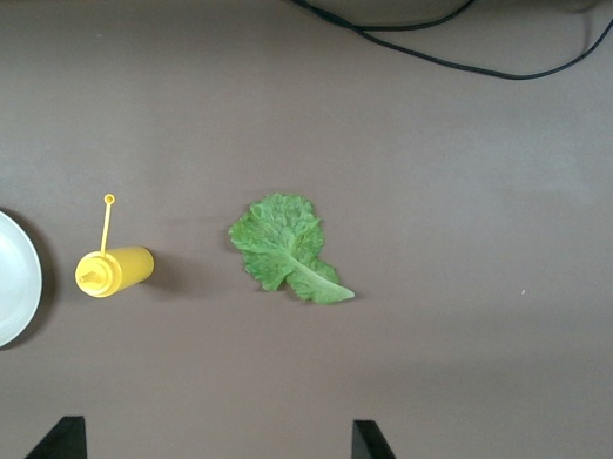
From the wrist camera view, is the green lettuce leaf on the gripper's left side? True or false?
False

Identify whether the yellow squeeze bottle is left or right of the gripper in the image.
Left

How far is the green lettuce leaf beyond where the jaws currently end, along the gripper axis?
42.0 cm

